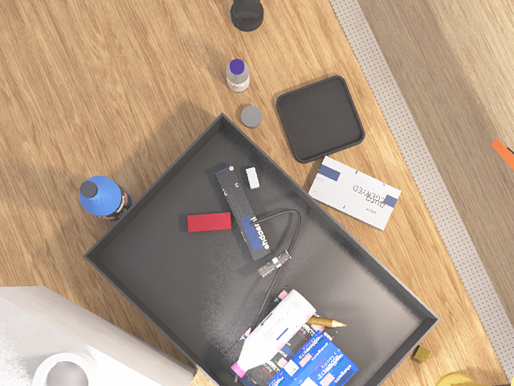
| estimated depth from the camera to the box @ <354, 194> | 191 cm |
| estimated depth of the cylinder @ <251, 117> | 194 cm |
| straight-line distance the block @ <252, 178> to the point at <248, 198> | 5 cm |
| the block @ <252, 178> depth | 192 cm |
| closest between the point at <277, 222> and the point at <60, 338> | the point at <60, 338> |
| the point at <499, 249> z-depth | 253 cm |
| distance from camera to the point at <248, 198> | 194 cm |
